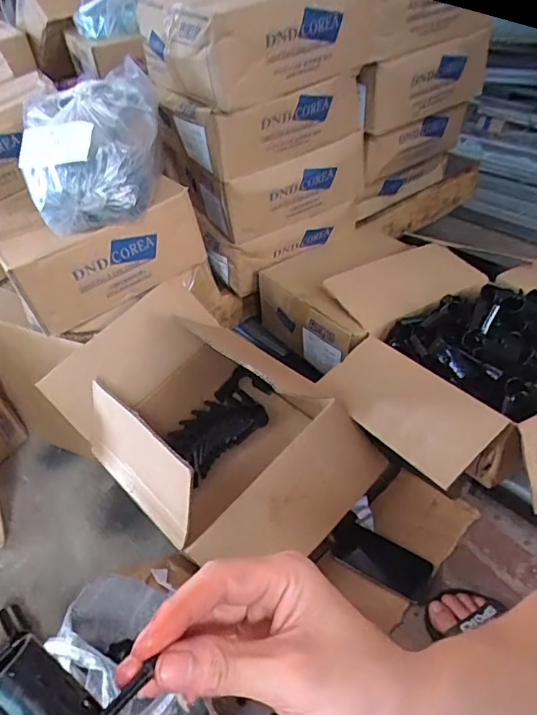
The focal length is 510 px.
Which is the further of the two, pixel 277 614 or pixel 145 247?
pixel 145 247

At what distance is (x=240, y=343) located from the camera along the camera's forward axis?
2.846ft

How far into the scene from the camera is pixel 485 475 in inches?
29.65

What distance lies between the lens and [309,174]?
102.3 cm

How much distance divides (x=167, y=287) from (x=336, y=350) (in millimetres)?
326

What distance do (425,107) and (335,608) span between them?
0.985 meters

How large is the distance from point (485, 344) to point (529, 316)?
9.1 cm

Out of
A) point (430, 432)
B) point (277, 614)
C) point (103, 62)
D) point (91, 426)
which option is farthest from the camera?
point (103, 62)

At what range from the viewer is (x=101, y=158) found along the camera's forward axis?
78.7cm

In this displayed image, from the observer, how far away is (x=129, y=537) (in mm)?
873

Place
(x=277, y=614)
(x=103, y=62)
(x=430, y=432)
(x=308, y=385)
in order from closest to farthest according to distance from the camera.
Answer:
(x=277, y=614), (x=430, y=432), (x=308, y=385), (x=103, y=62)

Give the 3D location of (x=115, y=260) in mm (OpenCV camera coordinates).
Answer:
(-261, -165, 876)

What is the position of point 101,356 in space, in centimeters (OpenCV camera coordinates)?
(-29.5, -0.2, 90.3)

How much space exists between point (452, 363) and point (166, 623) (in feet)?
2.086

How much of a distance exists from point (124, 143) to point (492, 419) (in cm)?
69.0

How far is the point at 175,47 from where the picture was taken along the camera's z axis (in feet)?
2.931

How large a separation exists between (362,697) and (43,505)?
87.2 cm

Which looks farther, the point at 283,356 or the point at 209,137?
the point at 283,356

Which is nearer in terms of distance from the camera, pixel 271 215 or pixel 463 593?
pixel 463 593

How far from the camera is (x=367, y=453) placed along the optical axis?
0.796 meters

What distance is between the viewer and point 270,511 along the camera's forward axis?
74.2 cm

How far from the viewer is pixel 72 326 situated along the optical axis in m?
0.900

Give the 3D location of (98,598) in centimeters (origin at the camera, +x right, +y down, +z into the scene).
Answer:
(-23.6, 33.4, 71.0)
